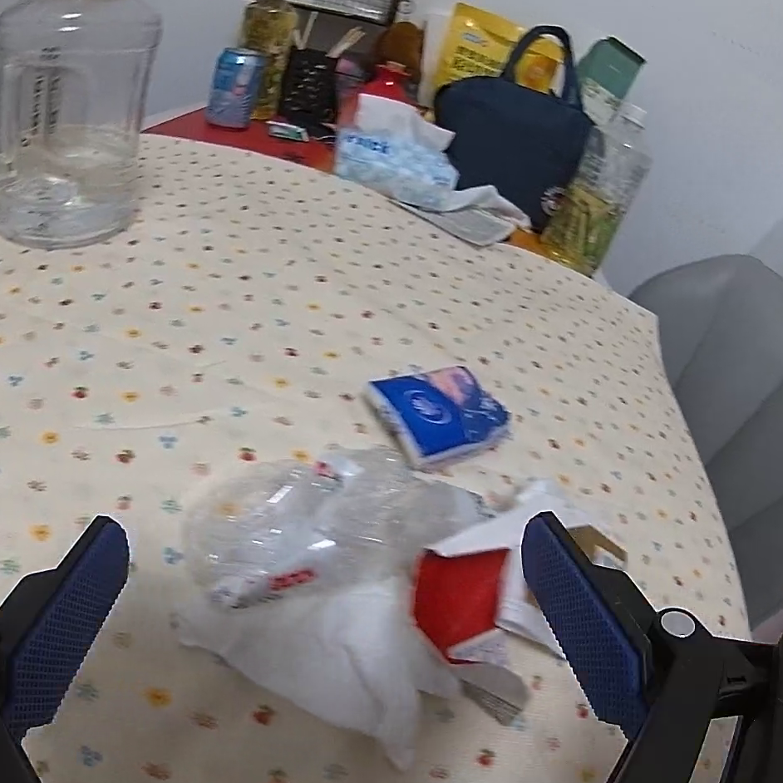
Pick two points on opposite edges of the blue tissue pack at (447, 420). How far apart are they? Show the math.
Real span ≈ 5.6 cm
Edge pixels: (414, 374), (472, 455)
Span in pixels = sqrt((472 - 414)^2 + (455 - 374)^2) = 100 px
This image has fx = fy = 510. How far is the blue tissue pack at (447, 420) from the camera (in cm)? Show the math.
Depth = focal length * real span / span in pixels = 510 * 5.6 / 100 = 28.6 cm
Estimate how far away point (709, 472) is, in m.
0.547
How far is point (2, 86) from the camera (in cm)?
24.8
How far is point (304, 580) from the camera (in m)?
0.153
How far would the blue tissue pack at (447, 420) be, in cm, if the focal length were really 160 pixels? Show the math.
Depth = focal length * real span / span in pixels = 160 * 5.6 / 100 = 9.0 cm
